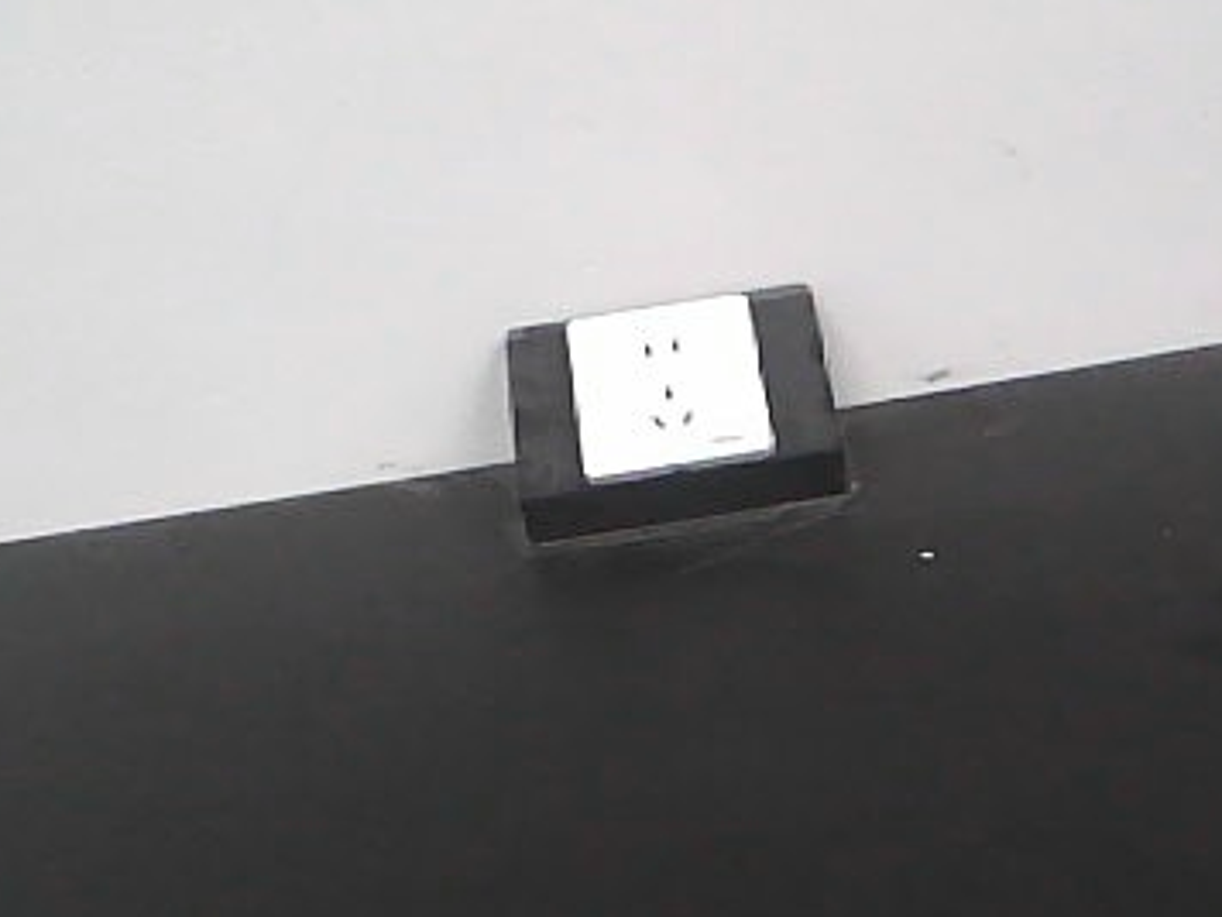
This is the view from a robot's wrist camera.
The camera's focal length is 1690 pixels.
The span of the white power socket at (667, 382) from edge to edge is 8.5 centimeters.
